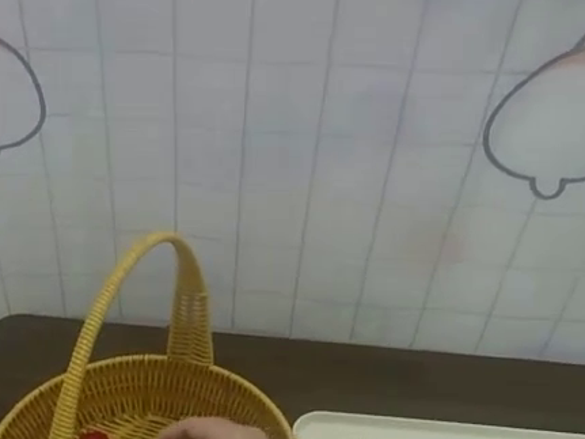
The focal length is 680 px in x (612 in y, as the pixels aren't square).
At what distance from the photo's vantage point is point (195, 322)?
0.595 m

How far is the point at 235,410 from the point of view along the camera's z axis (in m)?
0.608

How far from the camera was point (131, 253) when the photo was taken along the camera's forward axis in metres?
0.420

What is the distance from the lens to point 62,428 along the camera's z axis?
353mm

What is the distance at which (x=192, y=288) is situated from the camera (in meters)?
0.577

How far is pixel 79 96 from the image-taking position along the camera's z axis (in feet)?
2.138

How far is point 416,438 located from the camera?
2.113 feet

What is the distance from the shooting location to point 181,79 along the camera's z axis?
2.091ft

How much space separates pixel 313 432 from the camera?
2.139 ft
